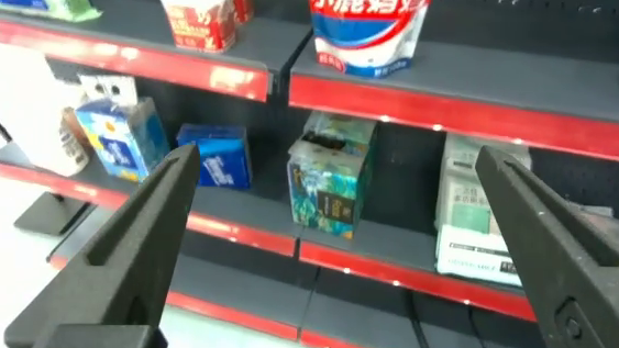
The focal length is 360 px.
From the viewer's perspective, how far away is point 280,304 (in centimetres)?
97.0

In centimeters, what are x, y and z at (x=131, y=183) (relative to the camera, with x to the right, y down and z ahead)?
(-40.2, 2.3, 81.5)

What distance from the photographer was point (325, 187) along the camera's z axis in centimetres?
64.0

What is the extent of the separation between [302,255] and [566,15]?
0.618m

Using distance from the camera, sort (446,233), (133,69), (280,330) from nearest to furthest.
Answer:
(133,69)
(446,233)
(280,330)

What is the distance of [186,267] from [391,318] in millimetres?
591

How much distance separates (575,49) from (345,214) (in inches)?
17.16

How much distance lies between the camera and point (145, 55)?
1.624 feet

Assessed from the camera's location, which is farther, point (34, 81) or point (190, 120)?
point (190, 120)

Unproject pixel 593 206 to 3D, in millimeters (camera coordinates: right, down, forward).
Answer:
(609, 71, 759)

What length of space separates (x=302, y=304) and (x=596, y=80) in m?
0.804

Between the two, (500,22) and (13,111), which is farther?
(13,111)

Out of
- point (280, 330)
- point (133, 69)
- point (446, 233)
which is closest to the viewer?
point (133, 69)

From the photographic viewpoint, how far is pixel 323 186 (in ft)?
2.100

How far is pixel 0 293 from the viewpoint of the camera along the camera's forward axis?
1.115 m

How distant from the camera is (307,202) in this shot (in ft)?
2.263

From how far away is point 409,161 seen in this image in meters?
0.875

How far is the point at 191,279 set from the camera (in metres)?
1.008

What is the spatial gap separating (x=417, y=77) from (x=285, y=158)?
0.499 metres

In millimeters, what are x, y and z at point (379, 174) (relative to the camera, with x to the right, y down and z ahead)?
(169, 1, 862)

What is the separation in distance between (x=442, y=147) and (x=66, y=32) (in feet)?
2.424

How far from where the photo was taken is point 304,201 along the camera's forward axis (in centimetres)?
69.0
